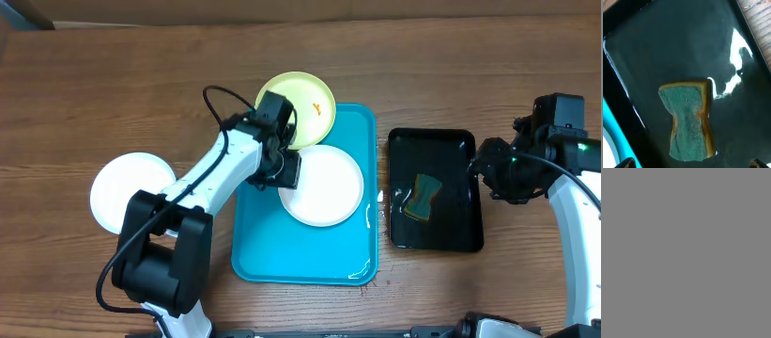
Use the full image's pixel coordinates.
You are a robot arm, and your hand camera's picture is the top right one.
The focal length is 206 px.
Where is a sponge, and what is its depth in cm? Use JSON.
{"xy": [690, 120], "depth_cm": 23.6}
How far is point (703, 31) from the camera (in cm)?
23.0
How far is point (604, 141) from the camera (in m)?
0.30
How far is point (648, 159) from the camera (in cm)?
27.3
